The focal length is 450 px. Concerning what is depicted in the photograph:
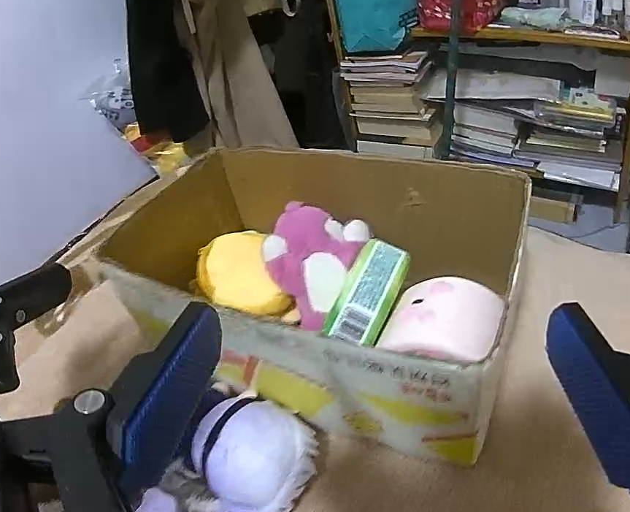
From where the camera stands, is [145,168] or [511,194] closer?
[511,194]

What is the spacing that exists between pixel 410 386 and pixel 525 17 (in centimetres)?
84.1

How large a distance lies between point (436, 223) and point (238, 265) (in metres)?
0.145

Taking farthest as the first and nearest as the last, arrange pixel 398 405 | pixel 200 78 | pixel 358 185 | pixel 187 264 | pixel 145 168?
pixel 145 168, pixel 200 78, pixel 187 264, pixel 358 185, pixel 398 405

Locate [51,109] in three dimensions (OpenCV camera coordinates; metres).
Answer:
(-0.732, -0.355, 1.028)

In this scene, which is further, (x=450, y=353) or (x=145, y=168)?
(x=145, y=168)

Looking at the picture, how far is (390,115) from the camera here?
1008mm

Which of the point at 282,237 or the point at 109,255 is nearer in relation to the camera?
the point at 109,255

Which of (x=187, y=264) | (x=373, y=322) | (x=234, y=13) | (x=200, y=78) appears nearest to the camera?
(x=373, y=322)

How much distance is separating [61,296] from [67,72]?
3.699 feet

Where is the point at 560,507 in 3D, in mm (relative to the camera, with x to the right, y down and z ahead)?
(127, 148, 196)

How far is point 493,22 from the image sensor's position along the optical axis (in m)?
0.771

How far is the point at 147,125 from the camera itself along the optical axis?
1.064 metres

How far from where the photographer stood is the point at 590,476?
20.2 cm

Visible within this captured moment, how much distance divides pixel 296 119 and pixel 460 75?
0.491m

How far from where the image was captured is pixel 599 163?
0.829 m

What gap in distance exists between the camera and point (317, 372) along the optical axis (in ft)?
0.702

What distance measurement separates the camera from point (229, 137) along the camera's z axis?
1.158 meters

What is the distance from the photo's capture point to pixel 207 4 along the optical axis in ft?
2.960

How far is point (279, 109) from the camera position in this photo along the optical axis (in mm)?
1070

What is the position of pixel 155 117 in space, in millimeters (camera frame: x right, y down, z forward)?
(-409, -330, 1046)

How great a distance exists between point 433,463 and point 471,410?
0.079m

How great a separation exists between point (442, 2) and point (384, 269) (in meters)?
0.749
